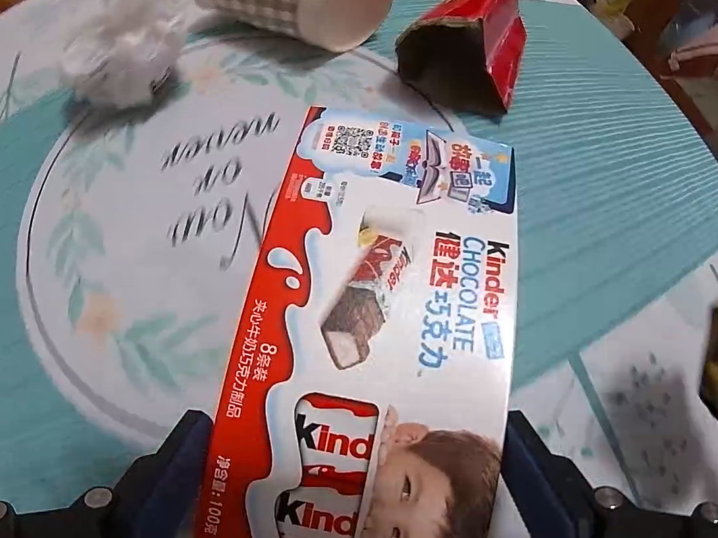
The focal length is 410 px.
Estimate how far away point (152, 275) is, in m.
0.119
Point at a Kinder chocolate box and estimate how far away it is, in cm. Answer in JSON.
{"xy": [346, 500], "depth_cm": 9.9}
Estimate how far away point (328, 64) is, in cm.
15.8
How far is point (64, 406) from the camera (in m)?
0.102
